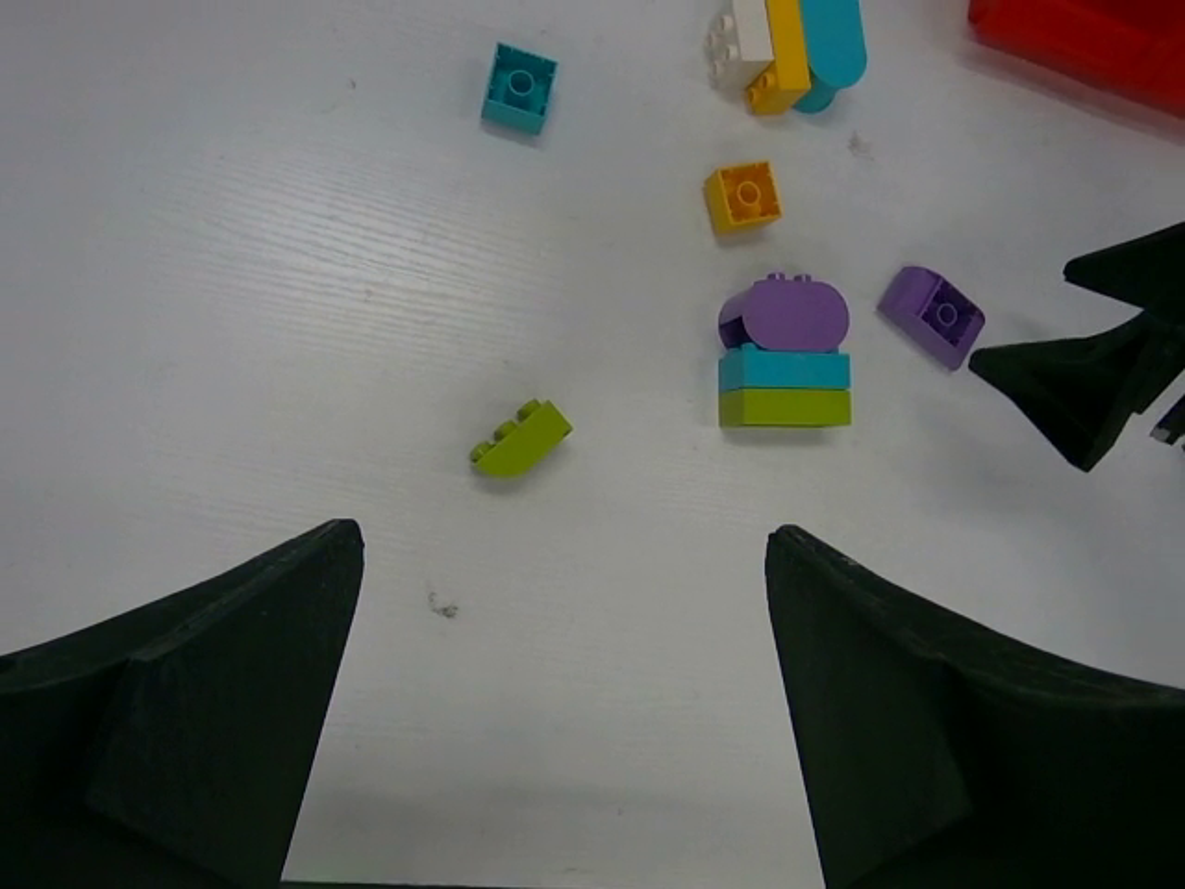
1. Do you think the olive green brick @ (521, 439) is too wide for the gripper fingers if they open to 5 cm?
No.
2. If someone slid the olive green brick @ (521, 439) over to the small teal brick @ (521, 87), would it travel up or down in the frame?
Up.
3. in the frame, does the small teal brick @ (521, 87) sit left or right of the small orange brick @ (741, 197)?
Left.
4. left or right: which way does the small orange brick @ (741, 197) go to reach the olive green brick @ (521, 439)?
Left.
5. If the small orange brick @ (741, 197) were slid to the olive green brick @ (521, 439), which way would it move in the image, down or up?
Down.
